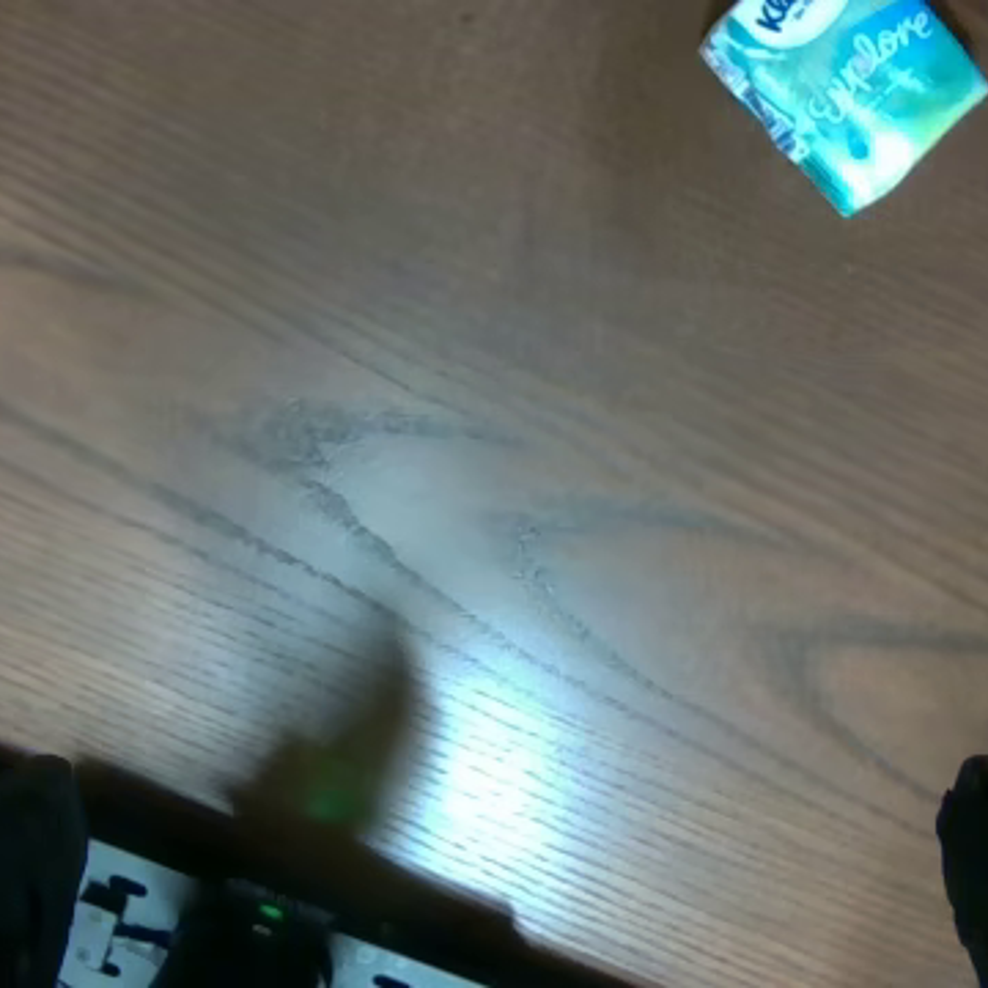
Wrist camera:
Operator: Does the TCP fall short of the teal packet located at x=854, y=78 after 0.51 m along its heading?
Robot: No.
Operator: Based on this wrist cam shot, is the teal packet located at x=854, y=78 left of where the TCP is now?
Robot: No.
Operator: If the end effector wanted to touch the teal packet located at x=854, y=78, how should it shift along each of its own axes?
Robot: Right 0.107 m, up 0.068 m, forward 0.226 m.
